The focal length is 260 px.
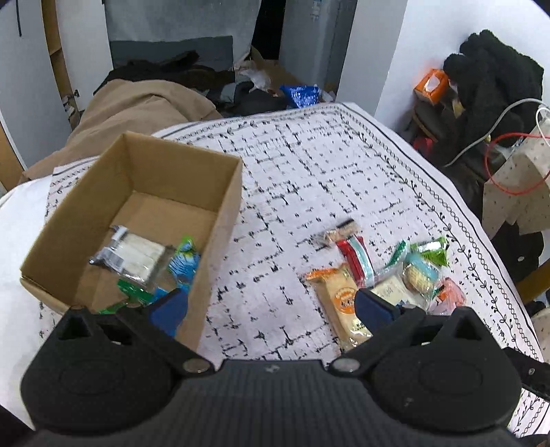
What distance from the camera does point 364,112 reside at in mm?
520

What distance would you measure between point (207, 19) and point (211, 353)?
191.8 cm

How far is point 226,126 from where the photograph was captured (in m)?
0.431

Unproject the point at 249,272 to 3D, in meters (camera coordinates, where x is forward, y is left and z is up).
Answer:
(0.284, 0.025, -0.049)

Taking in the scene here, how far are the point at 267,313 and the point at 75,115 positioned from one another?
1.790m

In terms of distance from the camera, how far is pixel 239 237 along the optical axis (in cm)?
31.1

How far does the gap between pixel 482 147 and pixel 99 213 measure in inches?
36.85

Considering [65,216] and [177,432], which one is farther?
[65,216]

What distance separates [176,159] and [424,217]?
0.354 meters

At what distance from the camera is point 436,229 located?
1.087 ft

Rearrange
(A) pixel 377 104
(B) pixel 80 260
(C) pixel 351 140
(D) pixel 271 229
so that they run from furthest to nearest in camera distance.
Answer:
(A) pixel 377 104 → (C) pixel 351 140 → (D) pixel 271 229 → (B) pixel 80 260

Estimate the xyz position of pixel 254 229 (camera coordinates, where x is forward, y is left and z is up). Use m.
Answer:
(0.320, 0.022, 0.000)

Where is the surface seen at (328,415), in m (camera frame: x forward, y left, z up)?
(0.042, -0.012, -0.039)

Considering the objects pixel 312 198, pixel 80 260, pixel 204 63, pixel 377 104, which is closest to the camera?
pixel 80 260

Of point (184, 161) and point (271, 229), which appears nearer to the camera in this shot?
point (184, 161)

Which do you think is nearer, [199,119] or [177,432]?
[177,432]

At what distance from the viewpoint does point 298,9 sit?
1.018m

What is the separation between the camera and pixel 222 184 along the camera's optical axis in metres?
0.281

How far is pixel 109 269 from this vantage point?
24.3 centimetres

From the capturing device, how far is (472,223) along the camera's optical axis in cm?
34.2

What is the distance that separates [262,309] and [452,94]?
3.175 feet

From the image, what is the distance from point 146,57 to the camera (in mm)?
1241

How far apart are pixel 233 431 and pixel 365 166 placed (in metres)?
0.431
